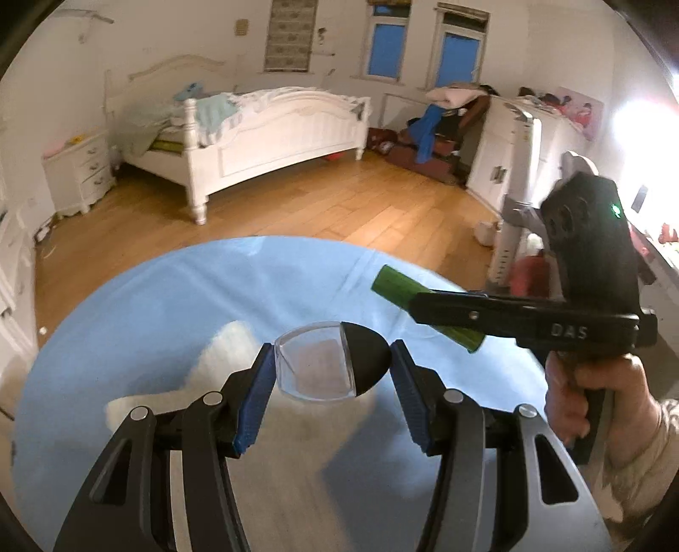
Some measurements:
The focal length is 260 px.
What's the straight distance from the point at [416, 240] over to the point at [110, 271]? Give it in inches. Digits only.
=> 69.1
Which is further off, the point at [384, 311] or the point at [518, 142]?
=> point at [518, 142]
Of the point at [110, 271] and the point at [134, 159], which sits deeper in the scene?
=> point at [134, 159]
